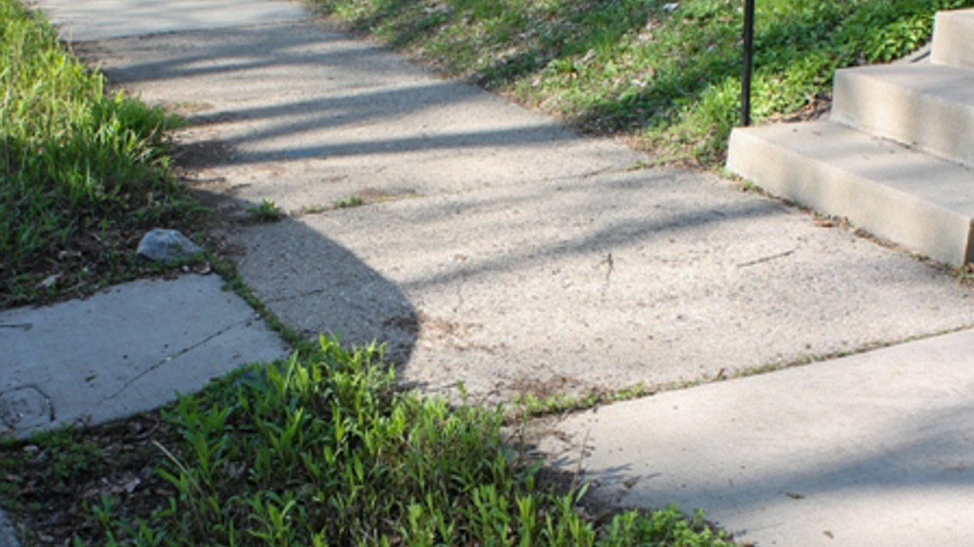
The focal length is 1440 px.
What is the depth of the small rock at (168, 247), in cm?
543.4
